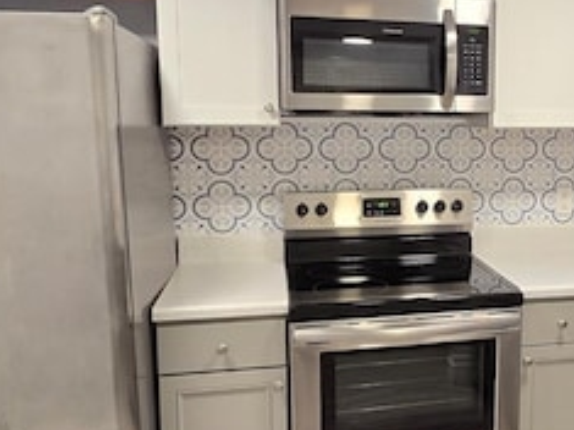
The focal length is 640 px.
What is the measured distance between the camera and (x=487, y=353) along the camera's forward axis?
1976 mm

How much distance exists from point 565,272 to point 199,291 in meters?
1.25

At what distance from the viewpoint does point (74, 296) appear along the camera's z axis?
1.71 meters

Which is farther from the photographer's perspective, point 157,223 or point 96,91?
point 157,223

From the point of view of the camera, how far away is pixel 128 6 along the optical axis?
2.46 metres

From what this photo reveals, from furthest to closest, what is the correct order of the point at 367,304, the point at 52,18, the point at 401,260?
the point at 401,260
the point at 367,304
the point at 52,18

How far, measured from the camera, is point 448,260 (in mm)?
2243

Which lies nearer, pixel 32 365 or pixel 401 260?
pixel 32 365

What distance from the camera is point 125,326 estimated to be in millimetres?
1773

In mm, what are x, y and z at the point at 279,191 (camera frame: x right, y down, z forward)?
(-6, -90, 2540)

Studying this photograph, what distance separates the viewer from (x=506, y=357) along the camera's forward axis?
6.43 ft

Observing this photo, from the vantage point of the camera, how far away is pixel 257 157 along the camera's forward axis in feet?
8.27

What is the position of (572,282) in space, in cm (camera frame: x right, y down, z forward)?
(96, 23, 202)

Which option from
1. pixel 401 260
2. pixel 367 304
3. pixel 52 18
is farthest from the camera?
pixel 401 260

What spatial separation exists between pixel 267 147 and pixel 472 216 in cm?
84

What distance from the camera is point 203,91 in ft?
7.23

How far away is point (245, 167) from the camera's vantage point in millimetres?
2528

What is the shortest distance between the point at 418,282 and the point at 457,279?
138 millimetres

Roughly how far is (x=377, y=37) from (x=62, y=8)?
1122 mm

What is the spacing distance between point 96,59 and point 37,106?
0.55 ft

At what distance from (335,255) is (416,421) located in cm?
69

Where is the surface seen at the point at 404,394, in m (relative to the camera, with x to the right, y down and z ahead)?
(0.38, 0.57, 2.02)

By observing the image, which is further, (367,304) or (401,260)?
(401,260)
